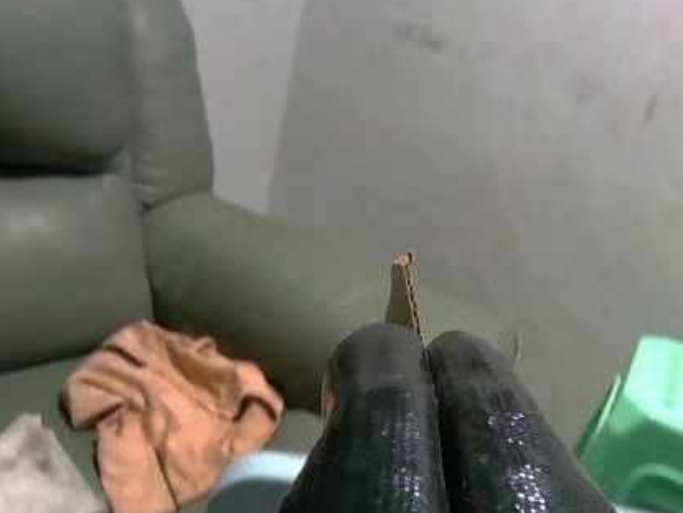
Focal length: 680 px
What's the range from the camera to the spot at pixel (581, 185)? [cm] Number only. 108.0
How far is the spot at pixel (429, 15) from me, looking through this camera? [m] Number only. 1.252
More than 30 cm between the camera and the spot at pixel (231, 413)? yes
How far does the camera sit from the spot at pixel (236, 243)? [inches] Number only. 37.9
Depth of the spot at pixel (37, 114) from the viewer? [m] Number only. 0.882
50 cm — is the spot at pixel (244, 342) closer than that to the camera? no
